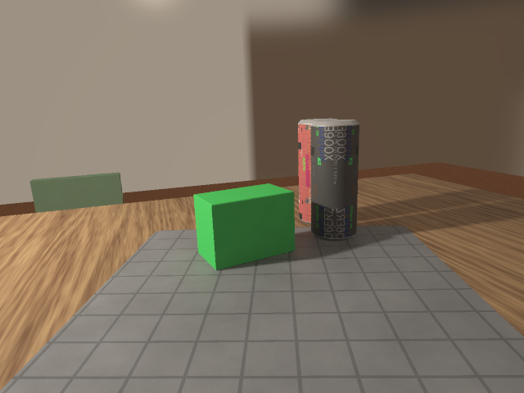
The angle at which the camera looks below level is 14°.
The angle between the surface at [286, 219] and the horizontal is 90°.
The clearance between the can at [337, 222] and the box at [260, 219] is 4.0 centimetres.
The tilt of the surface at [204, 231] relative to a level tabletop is 90°.
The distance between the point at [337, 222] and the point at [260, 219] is 9.6 centimetres.
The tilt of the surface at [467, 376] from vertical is 90°.
